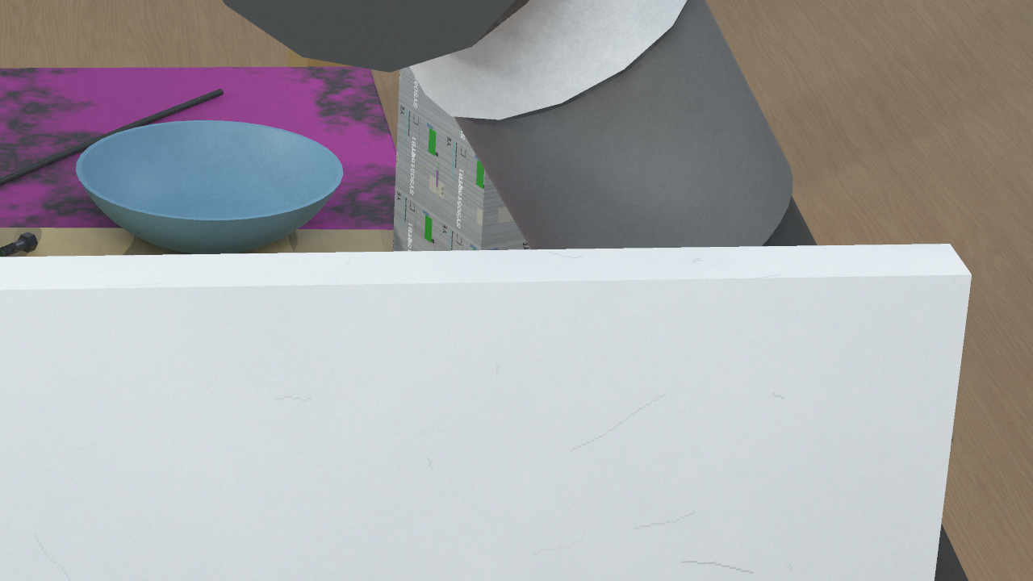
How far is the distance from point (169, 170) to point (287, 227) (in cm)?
12.1

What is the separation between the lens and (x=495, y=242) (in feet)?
5.43

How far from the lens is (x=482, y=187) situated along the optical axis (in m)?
1.64

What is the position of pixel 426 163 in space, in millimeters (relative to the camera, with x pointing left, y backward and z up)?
(49, -1687, 69)

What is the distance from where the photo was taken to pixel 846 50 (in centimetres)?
398.2

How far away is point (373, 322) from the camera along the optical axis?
2.548 ft

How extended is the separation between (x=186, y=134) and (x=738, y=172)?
39.84 inches

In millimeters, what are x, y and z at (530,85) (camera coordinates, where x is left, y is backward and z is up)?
(-4, -788, 52)

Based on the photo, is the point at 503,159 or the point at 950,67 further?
the point at 950,67

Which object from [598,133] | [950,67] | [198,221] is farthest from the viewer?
[950,67]

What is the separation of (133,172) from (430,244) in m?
0.19

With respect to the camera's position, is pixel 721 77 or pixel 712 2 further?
pixel 712 2

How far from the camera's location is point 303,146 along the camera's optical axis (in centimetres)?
178.7

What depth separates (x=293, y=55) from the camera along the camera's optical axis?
350.1 centimetres

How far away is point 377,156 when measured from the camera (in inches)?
73.76

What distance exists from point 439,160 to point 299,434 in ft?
2.93

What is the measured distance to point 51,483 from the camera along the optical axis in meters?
0.78
